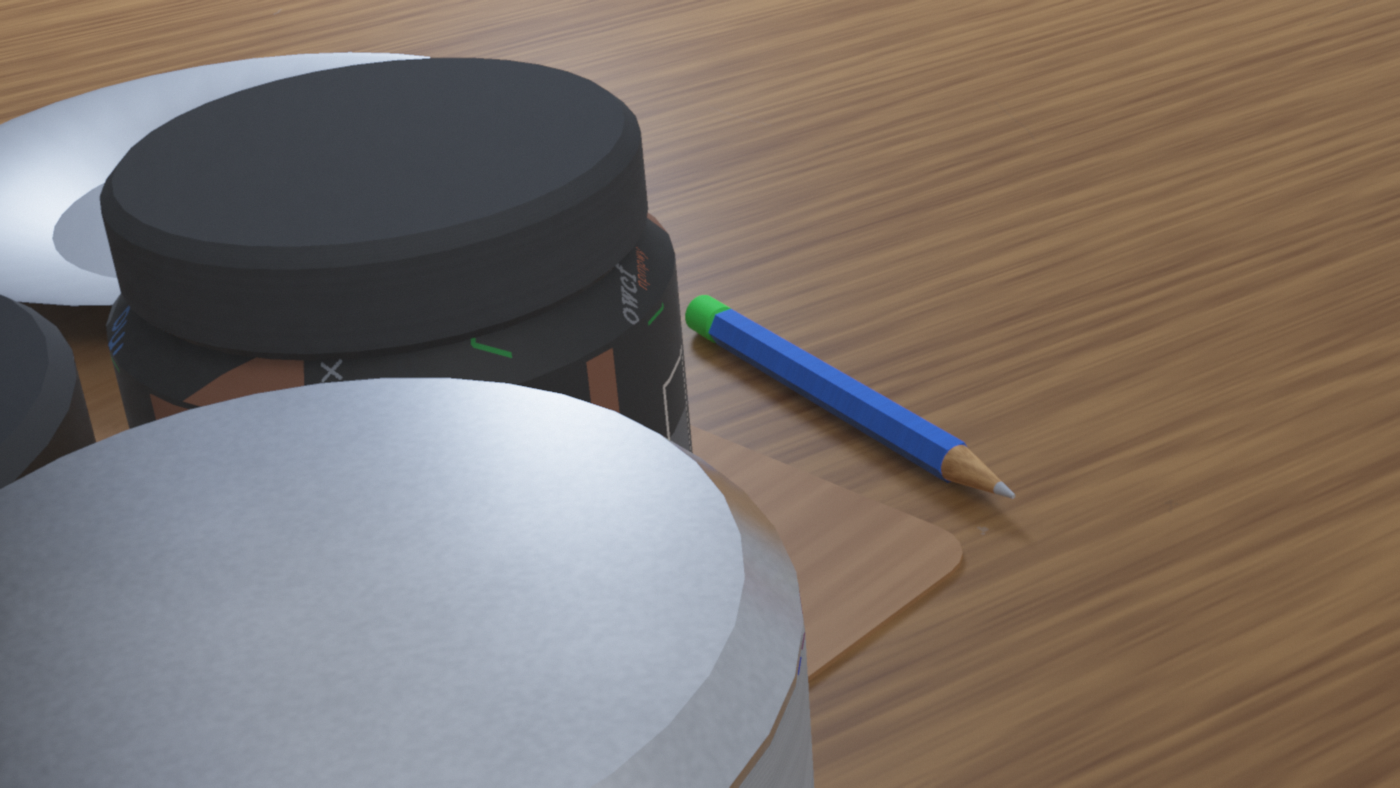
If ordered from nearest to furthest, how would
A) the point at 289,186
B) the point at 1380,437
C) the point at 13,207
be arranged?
1. the point at 289,186
2. the point at 1380,437
3. the point at 13,207

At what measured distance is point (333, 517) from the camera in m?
0.147

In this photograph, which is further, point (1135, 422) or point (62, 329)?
point (62, 329)

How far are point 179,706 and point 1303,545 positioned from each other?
9.58 inches

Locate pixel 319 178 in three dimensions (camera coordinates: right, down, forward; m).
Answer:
(-0.048, -0.027, 0.237)

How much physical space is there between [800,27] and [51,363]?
0.316m

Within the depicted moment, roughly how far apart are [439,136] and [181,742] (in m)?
0.136

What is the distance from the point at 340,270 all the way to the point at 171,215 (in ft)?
0.089

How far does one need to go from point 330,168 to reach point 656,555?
4.62 inches

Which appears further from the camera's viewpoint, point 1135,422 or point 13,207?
point 13,207

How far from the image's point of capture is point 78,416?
343 millimetres

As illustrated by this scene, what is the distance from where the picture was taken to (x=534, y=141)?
0.243 meters

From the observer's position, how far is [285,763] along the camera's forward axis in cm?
12.1

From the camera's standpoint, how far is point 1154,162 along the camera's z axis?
481 mm

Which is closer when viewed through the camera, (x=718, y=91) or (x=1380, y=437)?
(x=1380, y=437)

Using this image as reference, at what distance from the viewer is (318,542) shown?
144 mm

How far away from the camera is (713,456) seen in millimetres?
366

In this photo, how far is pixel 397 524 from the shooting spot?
0.477ft

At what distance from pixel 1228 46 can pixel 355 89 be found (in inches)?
14.05

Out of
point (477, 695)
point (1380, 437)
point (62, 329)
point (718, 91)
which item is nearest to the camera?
point (477, 695)

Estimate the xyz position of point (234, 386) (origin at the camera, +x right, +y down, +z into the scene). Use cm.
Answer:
(-5.6, -0.1, 22.7)

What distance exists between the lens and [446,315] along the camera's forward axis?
0.223 m

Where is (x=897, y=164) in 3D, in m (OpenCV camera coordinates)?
(0.052, -0.060, 0.492)
